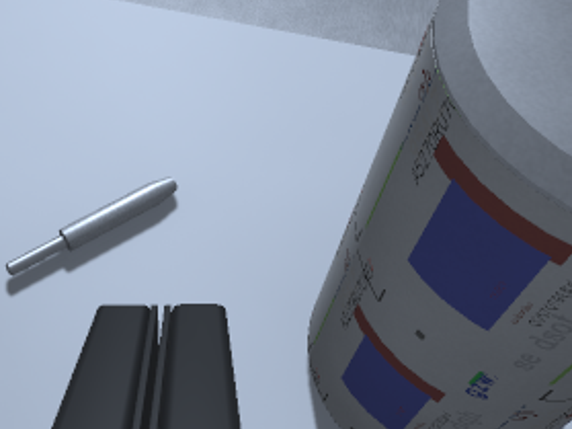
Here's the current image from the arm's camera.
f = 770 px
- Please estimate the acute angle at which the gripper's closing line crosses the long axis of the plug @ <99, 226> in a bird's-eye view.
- 36°
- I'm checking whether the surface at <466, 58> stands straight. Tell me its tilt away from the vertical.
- 46°
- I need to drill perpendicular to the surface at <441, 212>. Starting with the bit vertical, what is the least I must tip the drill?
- 90°
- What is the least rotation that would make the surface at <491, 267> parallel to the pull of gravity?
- 0°
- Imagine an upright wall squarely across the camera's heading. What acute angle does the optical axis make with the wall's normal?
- 56°
